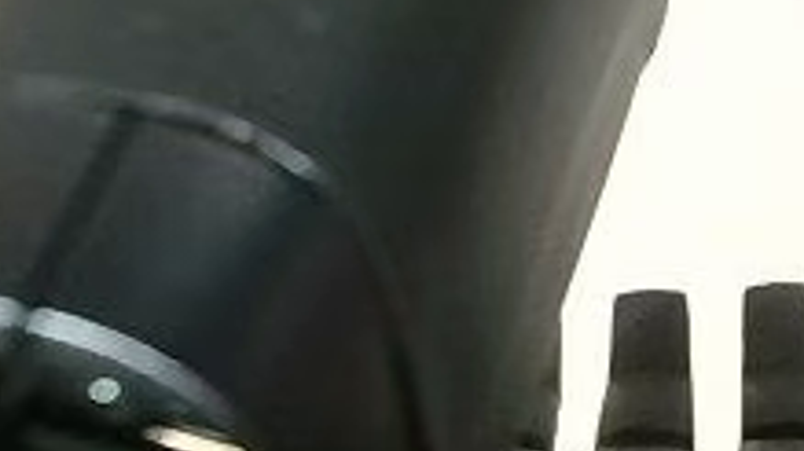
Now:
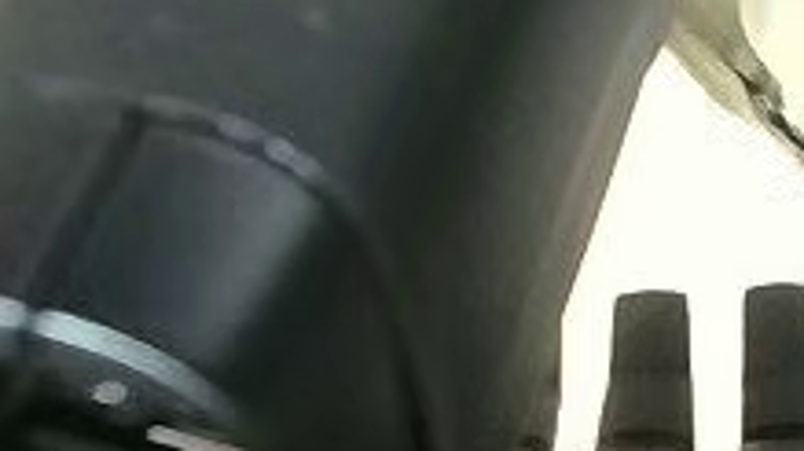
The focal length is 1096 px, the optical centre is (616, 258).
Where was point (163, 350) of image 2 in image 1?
on the gripper
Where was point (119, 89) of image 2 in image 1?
on the gripper
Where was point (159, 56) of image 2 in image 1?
on the gripper
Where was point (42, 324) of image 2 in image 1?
on the gripper
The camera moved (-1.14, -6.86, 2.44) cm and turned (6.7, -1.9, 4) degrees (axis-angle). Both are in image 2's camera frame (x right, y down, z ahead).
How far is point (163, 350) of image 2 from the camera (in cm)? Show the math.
Match in image 1: it moves with the camera, so can't triangulate
Depth by eye ≈ 4.8 cm
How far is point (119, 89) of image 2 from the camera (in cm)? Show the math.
Match in image 1: it moves with the camera, so can't triangulate
Depth by eye ≈ 5.2 cm
